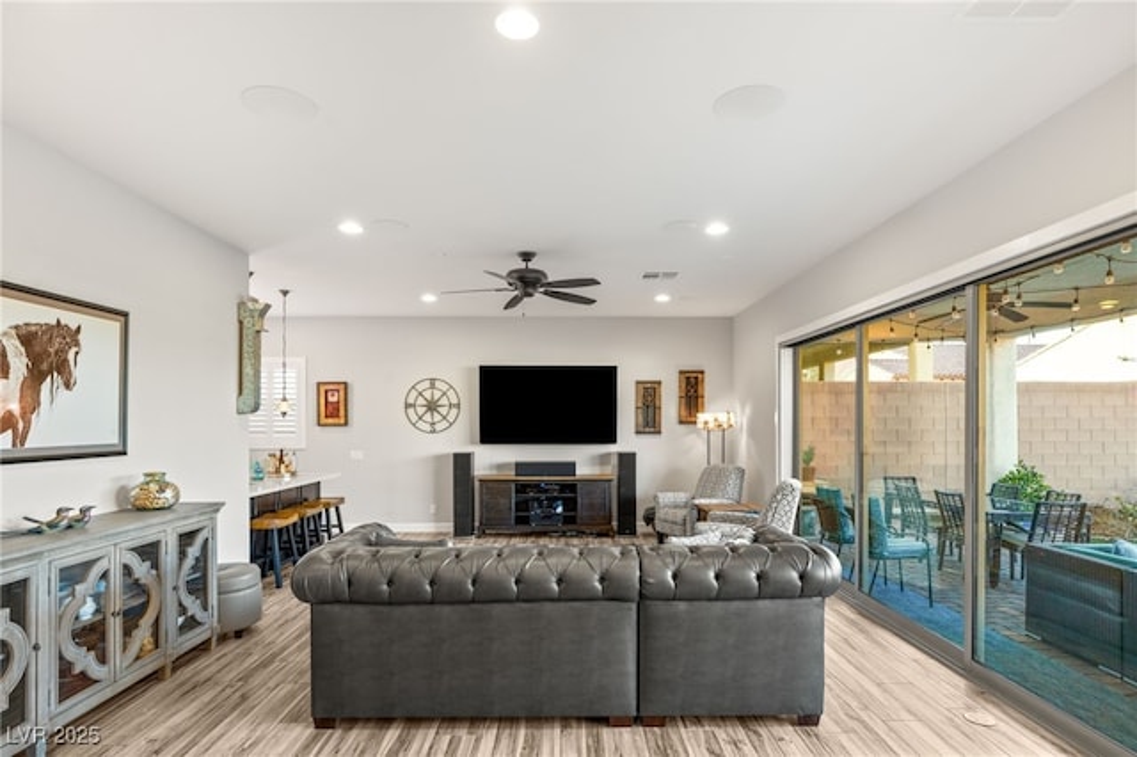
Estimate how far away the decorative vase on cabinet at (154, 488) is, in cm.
365.2
